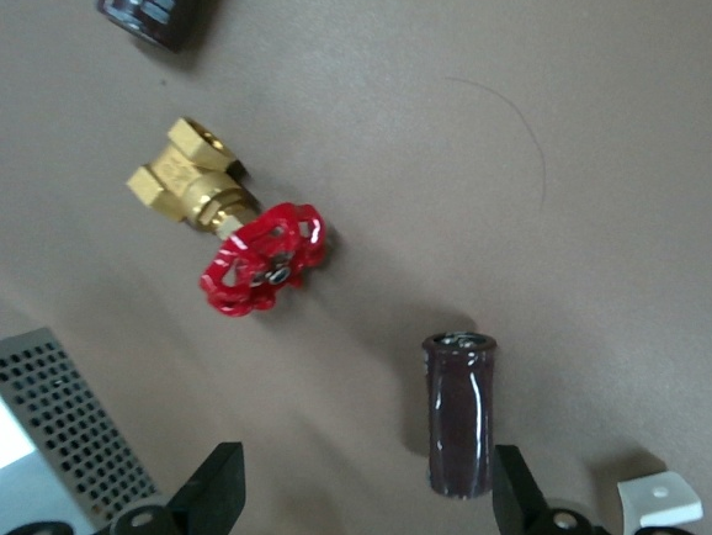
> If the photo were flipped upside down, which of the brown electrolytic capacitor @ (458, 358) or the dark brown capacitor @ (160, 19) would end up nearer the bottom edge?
The dark brown capacitor.
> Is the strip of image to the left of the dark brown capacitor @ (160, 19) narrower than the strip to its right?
Yes.
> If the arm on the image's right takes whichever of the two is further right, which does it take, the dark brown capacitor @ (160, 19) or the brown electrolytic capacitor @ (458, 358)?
The brown electrolytic capacitor.
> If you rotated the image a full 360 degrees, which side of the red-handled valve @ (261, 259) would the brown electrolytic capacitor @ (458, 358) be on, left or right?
Right.
